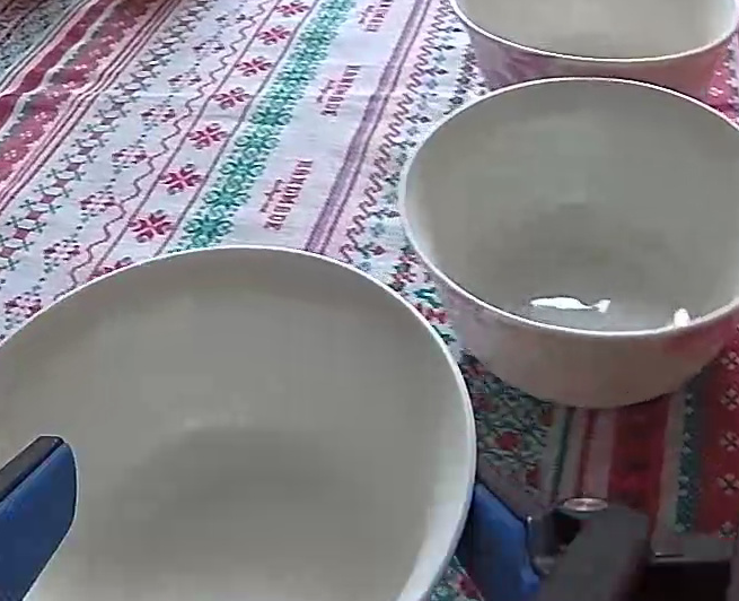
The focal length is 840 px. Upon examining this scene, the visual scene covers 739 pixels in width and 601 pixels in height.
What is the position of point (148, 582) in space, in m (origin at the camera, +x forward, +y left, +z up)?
(0.158, 0.043, -0.057)

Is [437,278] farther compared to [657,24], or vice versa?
[657,24]

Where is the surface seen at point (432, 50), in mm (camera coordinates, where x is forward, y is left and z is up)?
(376, -31, 114)

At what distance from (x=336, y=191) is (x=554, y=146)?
9.1cm

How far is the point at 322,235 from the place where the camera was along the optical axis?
0.989 ft

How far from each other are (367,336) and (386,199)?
160 millimetres

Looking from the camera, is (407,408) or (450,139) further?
(450,139)

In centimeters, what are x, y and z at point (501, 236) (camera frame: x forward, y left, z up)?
(26.5, -4.2, 2.0)

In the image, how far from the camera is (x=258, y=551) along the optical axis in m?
0.159

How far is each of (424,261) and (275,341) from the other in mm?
56

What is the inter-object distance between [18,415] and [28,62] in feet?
1.101

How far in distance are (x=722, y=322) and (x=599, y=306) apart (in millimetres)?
75

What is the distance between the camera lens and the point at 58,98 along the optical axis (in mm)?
392

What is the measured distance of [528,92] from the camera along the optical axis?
0.846ft

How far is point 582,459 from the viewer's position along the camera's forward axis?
8.84 inches

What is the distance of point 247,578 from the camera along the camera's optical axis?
0.157 meters

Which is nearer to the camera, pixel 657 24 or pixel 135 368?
pixel 135 368

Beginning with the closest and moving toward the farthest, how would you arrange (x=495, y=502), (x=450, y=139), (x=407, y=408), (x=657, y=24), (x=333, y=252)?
(x=495, y=502) < (x=407, y=408) < (x=450, y=139) < (x=333, y=252) < (x=657, y=24)

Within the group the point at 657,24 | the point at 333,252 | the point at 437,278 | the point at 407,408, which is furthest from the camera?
the point at 657,24

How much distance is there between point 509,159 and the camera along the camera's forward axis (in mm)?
262

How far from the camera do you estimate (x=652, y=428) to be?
22.8 centimetres

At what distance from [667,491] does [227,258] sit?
0.133 meters

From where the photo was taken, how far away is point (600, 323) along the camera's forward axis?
0.256m
